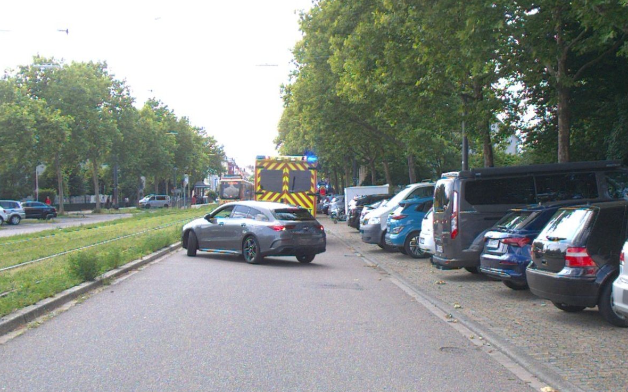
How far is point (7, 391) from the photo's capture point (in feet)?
22.5

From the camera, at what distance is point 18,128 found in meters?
55.5

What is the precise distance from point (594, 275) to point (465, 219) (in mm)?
6083

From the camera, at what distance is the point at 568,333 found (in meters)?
9.73

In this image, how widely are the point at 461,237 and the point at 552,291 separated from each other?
556 cm

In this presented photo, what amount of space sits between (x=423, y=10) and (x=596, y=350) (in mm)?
10582

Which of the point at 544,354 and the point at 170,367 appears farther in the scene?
the point at 544,354

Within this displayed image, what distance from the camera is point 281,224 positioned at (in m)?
20.1

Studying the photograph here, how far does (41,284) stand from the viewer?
14006 millimetres

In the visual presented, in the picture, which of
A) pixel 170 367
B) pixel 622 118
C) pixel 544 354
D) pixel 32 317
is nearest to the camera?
pixel 170 367

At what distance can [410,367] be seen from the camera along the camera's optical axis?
8.04 metres

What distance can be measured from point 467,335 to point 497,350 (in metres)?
0.99

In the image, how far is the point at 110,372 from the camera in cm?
770

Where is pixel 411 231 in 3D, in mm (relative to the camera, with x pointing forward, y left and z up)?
(22564, -2553, -883)

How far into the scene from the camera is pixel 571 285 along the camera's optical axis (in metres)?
10.4

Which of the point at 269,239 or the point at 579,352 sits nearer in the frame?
the point at 579,352

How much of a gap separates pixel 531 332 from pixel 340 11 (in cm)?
1320

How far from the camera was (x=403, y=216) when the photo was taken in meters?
22.7

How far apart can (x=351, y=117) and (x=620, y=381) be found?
5528cm

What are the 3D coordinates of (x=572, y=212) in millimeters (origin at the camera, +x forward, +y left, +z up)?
(11190, -3391, -208)

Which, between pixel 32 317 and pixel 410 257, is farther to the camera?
pixel 410 257

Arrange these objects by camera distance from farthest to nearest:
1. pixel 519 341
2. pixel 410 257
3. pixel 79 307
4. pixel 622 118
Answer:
1. pixel 622 118
2. pixel 410 257
3. pixel 79 307
4. pixel 519 341

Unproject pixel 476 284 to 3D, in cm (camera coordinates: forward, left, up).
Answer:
(1541, -292, -153)
